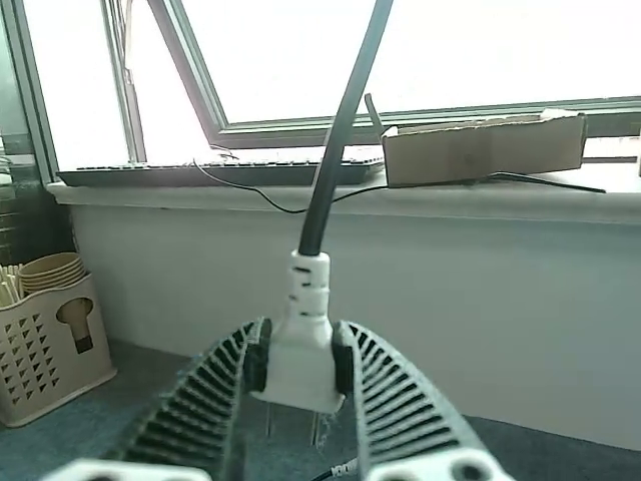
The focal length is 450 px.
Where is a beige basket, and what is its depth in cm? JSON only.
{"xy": [45, 373], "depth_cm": 55.7}
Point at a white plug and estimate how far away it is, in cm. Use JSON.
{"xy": [301, 371], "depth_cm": 11.9}
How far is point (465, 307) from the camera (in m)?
0.485
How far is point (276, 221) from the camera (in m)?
0.545
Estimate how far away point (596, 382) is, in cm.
45.3
